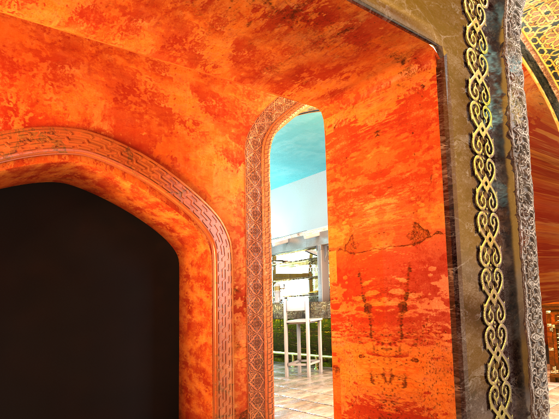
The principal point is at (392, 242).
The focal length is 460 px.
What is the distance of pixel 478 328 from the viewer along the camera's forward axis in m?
2.65

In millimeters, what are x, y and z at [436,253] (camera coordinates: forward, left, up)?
(2657, -260, -61)

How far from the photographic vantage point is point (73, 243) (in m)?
4.69

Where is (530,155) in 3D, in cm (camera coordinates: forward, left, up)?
(1034, -306, 195)

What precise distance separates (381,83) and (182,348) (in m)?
3.89

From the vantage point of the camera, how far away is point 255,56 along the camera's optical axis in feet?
8.71

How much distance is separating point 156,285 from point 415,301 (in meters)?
3.72

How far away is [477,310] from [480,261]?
0.96 ft

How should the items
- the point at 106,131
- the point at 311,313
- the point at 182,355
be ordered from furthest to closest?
the point at 311,313, the point at 182,355, the point at 106,131

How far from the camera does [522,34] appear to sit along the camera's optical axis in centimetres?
559

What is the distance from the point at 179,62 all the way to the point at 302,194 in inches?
377

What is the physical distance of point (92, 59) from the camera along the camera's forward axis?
168 inches

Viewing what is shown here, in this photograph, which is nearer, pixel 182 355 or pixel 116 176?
pixel 116 176

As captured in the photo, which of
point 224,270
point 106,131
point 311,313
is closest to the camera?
point 106,131

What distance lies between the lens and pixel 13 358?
4.26 metres

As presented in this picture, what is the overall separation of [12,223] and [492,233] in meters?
4.44

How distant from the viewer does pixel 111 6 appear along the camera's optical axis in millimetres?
2141

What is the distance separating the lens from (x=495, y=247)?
288cm

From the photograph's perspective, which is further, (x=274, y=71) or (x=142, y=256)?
(x=142, y=256)

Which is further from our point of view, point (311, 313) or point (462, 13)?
point (311, 313)

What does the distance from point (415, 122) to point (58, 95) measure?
333 cm

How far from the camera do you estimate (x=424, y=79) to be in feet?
9.12

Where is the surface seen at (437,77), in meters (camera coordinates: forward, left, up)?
(2.71, -0.25, 0.96)
